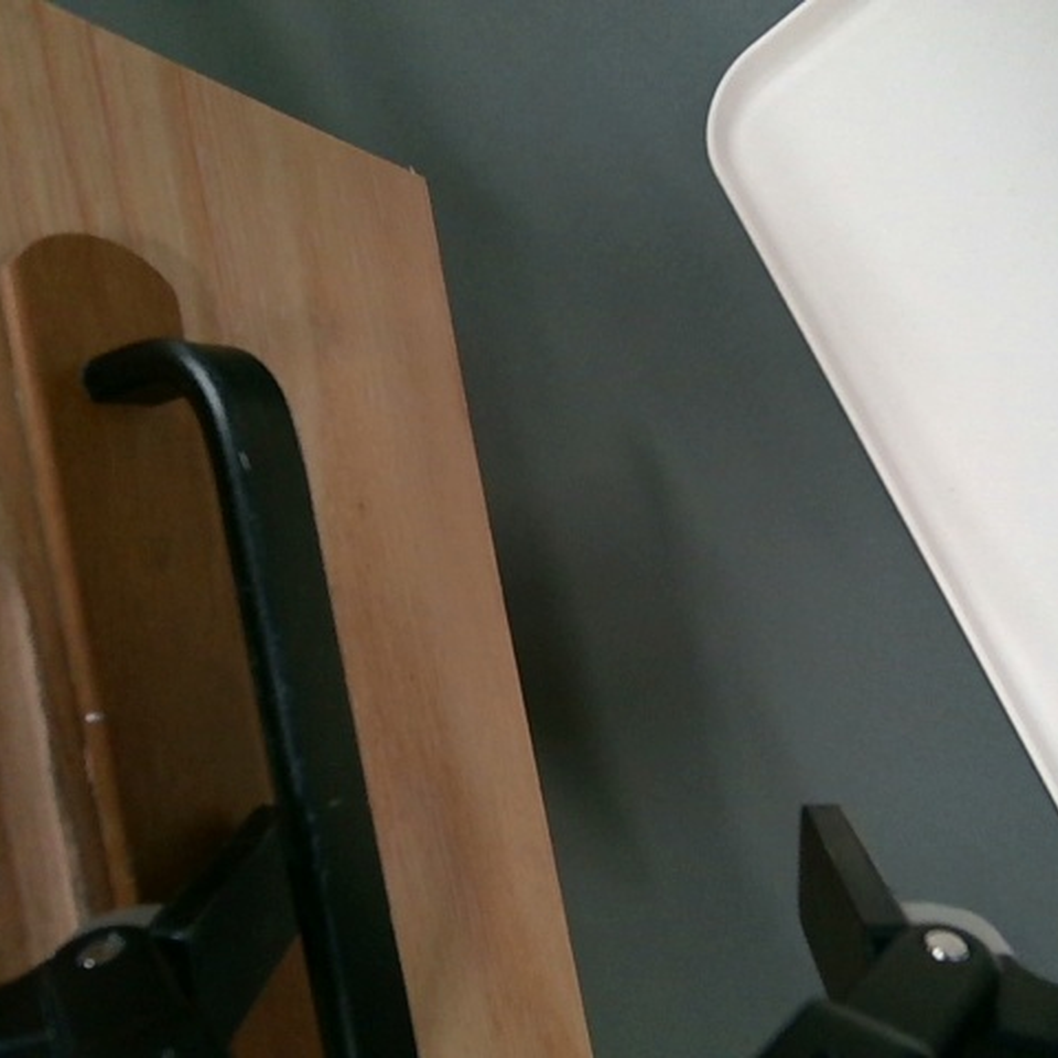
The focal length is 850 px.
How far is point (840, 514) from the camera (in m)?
0.34
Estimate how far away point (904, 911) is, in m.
0.11
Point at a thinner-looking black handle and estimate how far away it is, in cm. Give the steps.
Pixel: (247, 430)
Edge pixels: (166, 339), (409, 1015)
Size in the image = sqrt((409 - 166)^2 + (1015 - 339)^2) = 718 px
Real size: about 10.6 cm
Depth = focal length * real size / size in the image = 850 * 10.6 / 718 = 12.5 cm
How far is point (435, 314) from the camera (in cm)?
23.0
